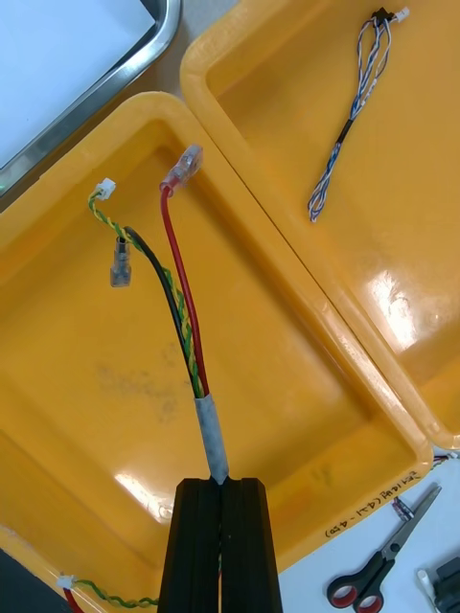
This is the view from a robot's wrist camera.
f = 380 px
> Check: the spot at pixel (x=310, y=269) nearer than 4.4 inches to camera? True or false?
False.
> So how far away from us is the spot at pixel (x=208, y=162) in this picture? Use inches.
8.9
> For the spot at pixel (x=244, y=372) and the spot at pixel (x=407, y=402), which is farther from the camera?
spot at pixel (x=244, y=372)
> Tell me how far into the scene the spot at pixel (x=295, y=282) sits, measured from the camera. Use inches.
9.8
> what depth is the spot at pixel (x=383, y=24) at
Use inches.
10.6
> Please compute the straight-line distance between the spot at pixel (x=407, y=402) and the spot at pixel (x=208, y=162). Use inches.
8.7
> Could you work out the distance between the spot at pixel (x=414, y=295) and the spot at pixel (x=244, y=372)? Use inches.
6.4
